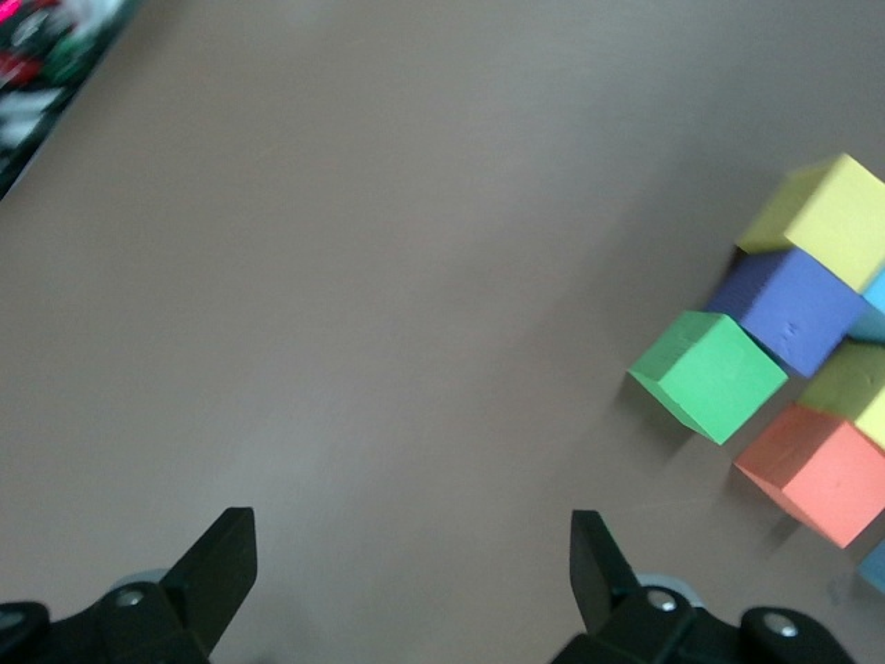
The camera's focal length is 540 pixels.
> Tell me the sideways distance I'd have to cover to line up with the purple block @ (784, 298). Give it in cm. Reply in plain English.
The lateral shift required before the jaws line up with the purple block @ (784, 298) is 23cm to the right.
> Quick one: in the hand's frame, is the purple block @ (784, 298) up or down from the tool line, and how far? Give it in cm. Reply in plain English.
The gripper's vertical error to the purple block @ (784, 298), expressed in its own frame, is 7cm up.
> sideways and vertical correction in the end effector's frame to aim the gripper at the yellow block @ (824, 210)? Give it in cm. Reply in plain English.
The sideways and vertical offset from the gripper's axis to the yellow block @ (824, 210) is 25cm to the right and 13cm up.
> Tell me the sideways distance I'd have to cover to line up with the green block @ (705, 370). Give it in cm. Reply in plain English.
The lateral shift required before the jaws line up with the green block @ (705, 370) is 18cm to the right.
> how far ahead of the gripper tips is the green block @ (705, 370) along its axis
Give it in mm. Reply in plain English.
Looking down the gripper's axis, the fingertips are behind the green block @ (705, 370) by 180mm.
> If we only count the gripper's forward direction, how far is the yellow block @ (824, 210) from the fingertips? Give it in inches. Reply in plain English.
Measured along the approach axis, the fingertips are short of the yellow block @ (824, 210) by 7in.
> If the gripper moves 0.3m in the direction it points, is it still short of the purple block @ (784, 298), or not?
No.
